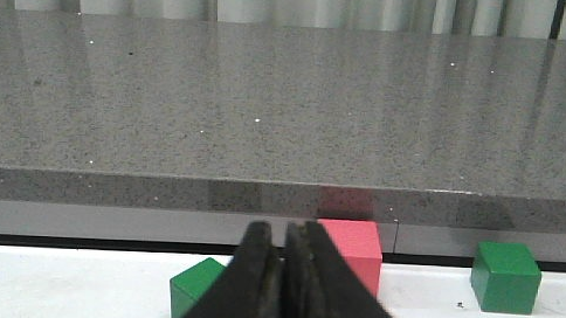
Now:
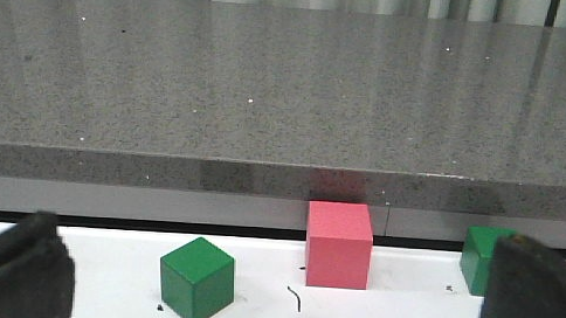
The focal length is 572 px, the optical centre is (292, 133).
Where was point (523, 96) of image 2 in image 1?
[529, 110]
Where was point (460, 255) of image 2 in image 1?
[470, 271]
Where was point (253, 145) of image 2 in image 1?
[260, 164]
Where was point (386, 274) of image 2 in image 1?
[396, 291]
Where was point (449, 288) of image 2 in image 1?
[460, 304]
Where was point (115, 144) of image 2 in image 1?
[124, 166]
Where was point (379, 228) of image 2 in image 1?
[388, 245]
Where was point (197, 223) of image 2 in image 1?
[204, 244]
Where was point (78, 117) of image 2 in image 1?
[88, 140]
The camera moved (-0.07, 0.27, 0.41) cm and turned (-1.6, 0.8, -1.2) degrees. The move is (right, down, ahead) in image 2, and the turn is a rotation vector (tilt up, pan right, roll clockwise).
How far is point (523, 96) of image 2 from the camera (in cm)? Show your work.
Same point in image 1: (529, 110)
Lens distortion: small
Corrected for the turn = (529, 110) rotated by (1.6, -0.8, 1.2) degrees = (521, 99)
Disparity in y = 99 − 96 = 3 px, too small to triangulate
Estimated depth ≈ 79.0 cm
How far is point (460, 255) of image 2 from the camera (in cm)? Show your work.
Same point in image 1: (470, 271)
Lens distortion: small
Corrected for the turn = (470, 271) rotated by (1.6, -0.8, 1.2) degrees = (457, 257)
Disparity in x = 457 − 460 = -3 px, too small to triangulate
Estimated depth ≈ 61.5 cm
